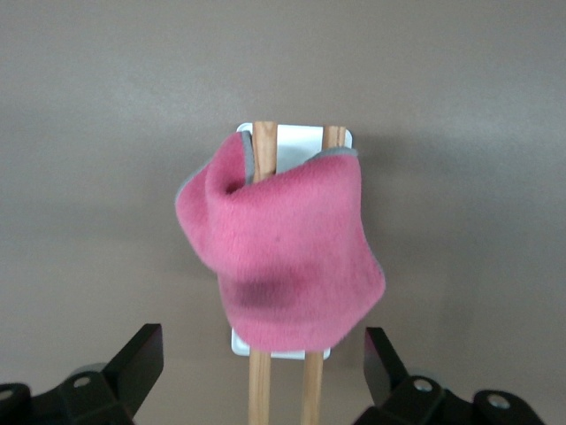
What's the sideways correction so the jaws line up with the fuzzy magenta-pink cloth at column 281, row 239 (m)? Just the number. Count left as positive. -0.008
Robot, how far forward along the approach axis is the fuzzy magenta-pink cloth from your fingertips (m)? Just the number. 0.035
